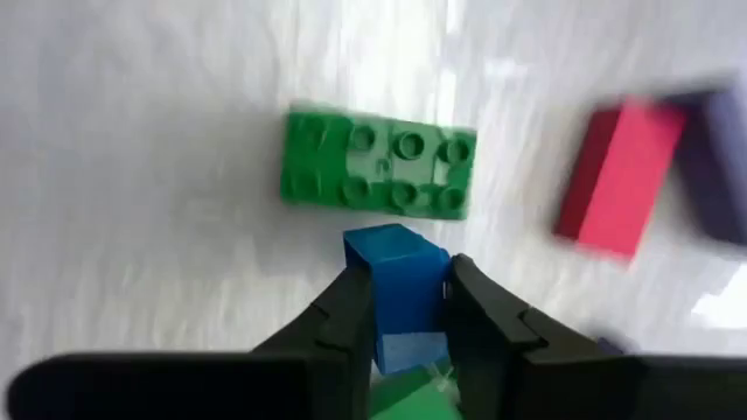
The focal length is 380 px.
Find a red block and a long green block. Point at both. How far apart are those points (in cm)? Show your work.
Red block: at (620, 175), depth: about 14.7 cm
Long green block: at (378, 163), depth: about 12.0 cm
Offset in the image plane: about 9.5 cm
Depth offset = 14.7 - 12.0 = 2.7 cm
Distance = sqrt(offset in the image plane^2 + depth offset^2) = sqrt(9.5^2 + 2.7^2) = 9.9 cm
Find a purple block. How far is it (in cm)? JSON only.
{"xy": [718, 163], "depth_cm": 15.1}
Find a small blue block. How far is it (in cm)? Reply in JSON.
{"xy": [397, 286], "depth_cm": 9.2}
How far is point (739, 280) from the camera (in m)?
0.18
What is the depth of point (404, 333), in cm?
9.5
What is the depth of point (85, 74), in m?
0.12
